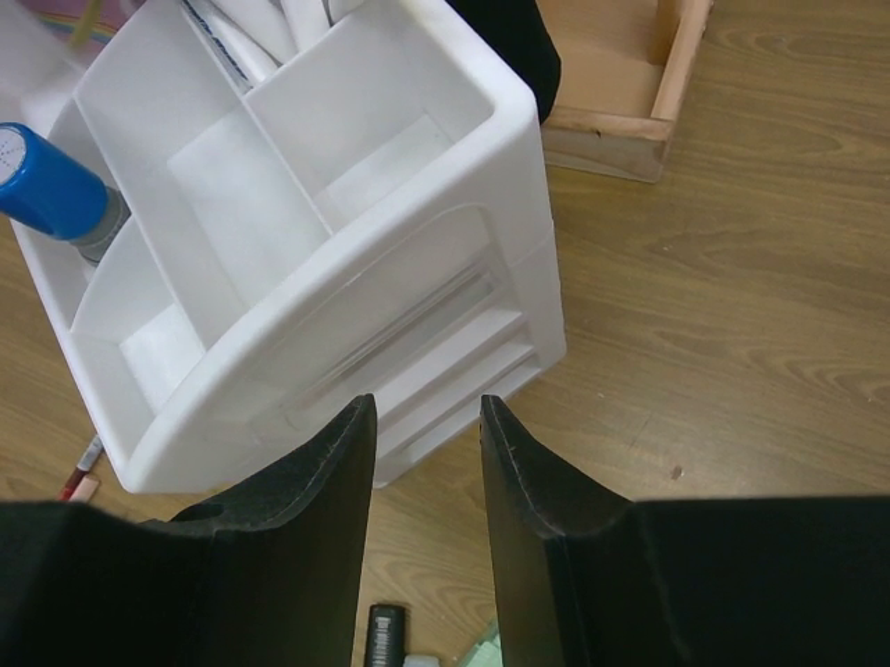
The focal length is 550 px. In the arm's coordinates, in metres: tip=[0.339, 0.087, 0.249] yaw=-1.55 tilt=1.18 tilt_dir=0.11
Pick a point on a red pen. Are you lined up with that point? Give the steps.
Red pen: pixel (85, 464)
Spot straight below the gripper: (518, 463)
Gap right in the image: about -0.349 m
Gap up in the image: about 0.008 m
Image right, in the arm's axes = (cos(yaw), sin(yaw)) = (cos(-1.55), sin(-1.55)) = (0.021, -1.000)
Image up, in the arm's axes = (-sin(yaw), cos(yaw)) = (1.000, 0.021)
Move = gap right * image right + gap up * image up = -0.349 * (0.021, -1.000) + 0.008 * (1.000, 0.021) = (0.001, 0.349) m
Target = tip + move = (0.339, 0.087) + (0.001, 0.349) = (0.340, 0.436) m
Length of the move = sqrt(0.001^2 + 0.349^2) = 0.349 m
Lined up (within 0.02 m)? 0.349 >= 0.02, so no
